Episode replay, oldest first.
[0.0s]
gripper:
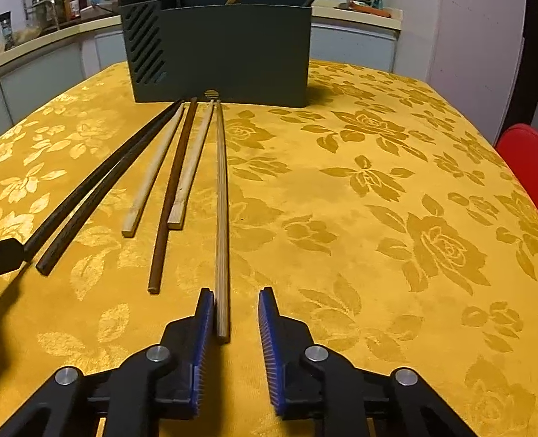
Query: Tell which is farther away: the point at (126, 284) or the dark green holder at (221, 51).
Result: the dark green holder at (221, 51)
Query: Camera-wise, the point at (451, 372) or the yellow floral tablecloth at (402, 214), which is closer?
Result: the point at (451, 372)
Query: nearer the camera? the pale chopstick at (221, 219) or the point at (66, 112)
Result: the pale chopstick at (221, 219)
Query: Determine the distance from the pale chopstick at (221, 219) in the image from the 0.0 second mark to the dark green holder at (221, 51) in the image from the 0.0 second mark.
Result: 20.5 cm
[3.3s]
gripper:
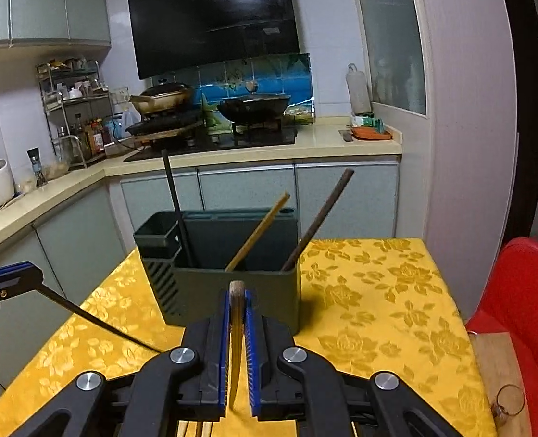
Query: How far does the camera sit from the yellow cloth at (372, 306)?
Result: 42.8 cm
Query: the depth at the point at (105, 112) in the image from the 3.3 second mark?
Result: 147.9 cm
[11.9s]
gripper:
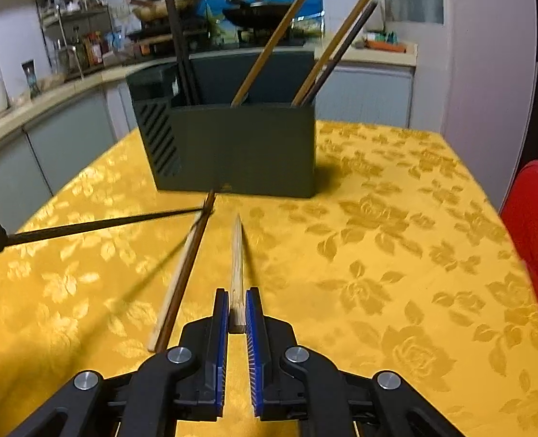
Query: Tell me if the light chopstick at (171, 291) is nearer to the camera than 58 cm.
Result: yes
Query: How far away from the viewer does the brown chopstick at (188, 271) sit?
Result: 26.3 cm
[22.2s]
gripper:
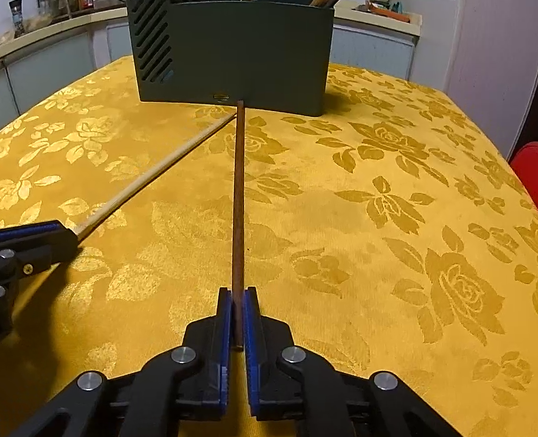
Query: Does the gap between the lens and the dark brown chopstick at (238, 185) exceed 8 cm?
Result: yes
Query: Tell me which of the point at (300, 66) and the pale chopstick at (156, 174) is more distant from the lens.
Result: the point at (300, 66)
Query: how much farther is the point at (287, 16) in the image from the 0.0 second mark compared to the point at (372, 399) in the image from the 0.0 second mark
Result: 17.6 cm
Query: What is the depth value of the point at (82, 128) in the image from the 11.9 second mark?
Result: 92.8 cm
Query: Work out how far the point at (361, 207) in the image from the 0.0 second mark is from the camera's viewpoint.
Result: 18.8 cm
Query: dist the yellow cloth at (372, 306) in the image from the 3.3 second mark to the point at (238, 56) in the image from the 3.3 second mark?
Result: 127.3 cm
